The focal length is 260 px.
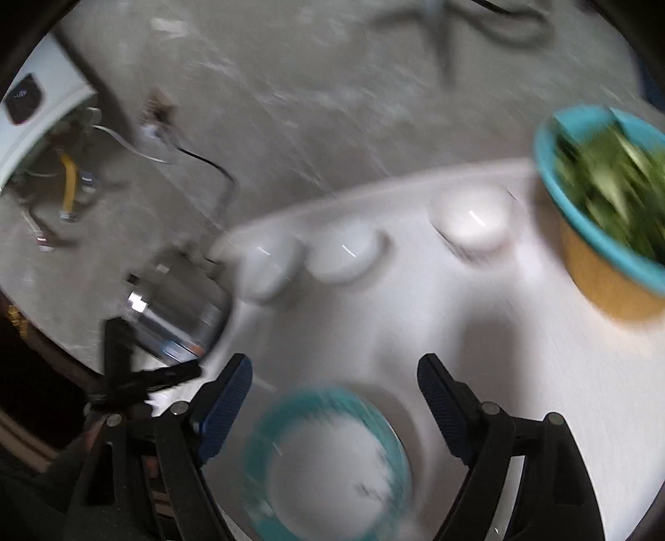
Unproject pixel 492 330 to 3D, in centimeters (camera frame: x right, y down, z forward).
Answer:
(17.1, 4.5, 23.4)

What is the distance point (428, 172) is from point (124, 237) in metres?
0.740

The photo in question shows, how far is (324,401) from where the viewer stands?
0.865ft

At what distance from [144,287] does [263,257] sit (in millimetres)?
256

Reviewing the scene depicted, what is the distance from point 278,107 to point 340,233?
0.790 ft

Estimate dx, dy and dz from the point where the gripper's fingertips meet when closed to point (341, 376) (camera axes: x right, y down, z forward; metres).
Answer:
(0.008, 0.074, 0.177)

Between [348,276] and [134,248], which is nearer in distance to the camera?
[348,276]

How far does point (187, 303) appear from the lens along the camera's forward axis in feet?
1.465

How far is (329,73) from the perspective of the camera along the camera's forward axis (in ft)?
0.858

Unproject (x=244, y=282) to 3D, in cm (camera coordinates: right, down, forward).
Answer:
(-18.0, -1.2, 48.9)

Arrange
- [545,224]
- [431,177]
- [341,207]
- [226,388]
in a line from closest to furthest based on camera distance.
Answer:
[226,388] < [545,224] < [431,177] < [341,207]

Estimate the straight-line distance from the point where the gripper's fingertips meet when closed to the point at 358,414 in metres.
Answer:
0.149

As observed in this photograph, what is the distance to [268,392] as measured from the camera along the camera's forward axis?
353mm

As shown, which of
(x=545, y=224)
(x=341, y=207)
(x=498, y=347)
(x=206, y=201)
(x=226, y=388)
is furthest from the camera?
(x=206, y=201)

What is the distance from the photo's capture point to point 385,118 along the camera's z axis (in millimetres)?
300

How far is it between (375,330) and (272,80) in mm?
407

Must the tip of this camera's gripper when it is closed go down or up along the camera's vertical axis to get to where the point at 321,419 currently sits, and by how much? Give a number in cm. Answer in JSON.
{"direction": "down", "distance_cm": 11.8}

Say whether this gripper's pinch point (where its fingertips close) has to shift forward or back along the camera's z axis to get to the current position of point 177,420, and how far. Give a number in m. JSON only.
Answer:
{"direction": "back", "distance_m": 0.067}

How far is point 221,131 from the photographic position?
0.409 m

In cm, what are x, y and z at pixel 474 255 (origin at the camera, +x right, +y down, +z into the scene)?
(18.7, -4.3, 29.8)

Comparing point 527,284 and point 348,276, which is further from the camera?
point 348,276

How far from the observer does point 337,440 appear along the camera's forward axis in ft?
0.830

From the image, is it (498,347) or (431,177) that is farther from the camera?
(431,177)

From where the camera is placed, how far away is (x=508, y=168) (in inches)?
10.72

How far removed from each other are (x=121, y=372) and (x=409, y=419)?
0.357m

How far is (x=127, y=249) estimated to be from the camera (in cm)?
52.2

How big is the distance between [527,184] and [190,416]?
431mm
